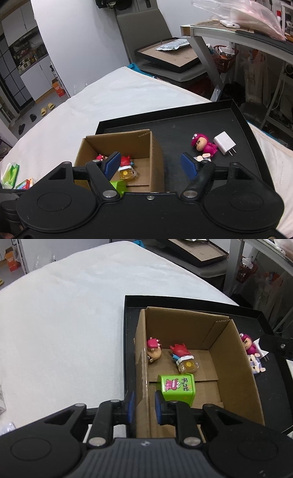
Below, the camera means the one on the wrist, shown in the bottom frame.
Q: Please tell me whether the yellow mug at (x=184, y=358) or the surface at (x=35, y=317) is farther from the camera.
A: the surface at (x=35, y=317)
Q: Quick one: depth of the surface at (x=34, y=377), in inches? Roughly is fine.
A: 9 inches
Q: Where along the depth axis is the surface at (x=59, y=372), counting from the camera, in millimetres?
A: 254 millimetres
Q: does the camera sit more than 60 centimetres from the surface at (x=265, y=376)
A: nope
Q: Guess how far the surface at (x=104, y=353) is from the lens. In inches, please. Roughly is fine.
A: 11 inches
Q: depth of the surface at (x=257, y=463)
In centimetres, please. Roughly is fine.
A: 4 centimetres
